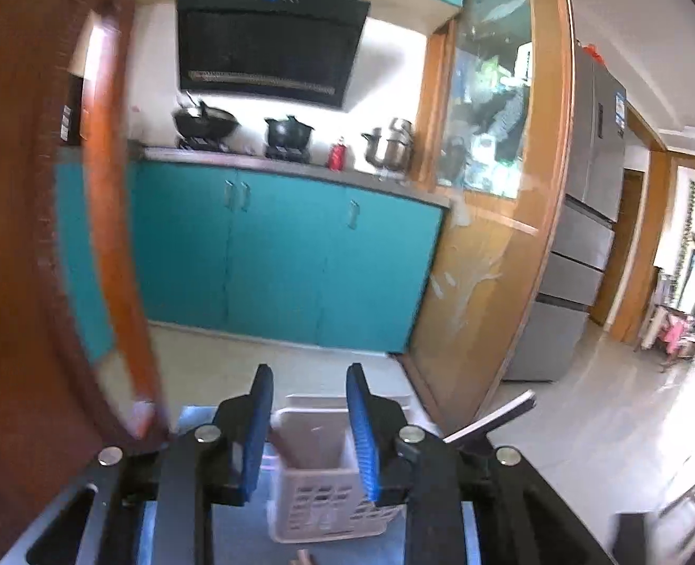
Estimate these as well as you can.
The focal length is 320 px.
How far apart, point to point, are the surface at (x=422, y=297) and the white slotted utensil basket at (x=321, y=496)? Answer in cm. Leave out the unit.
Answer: 126.9
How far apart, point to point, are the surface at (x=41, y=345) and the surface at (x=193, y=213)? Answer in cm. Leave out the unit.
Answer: 112.4
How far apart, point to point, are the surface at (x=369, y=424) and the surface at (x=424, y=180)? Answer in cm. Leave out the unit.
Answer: 166.1
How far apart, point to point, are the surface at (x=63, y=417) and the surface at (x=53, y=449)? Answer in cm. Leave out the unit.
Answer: 2.6
